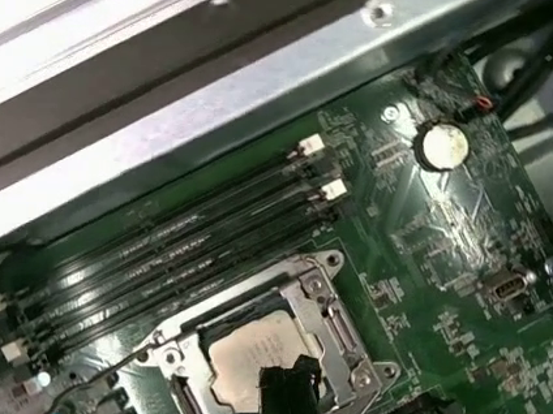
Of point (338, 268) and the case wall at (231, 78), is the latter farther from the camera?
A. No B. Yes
A
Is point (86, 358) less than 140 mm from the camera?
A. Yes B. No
B
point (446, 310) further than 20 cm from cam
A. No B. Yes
B
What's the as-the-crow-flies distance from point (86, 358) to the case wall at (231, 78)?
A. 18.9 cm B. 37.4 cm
A
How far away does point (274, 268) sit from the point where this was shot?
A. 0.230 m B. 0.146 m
A
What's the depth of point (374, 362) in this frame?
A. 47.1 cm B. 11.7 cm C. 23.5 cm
C
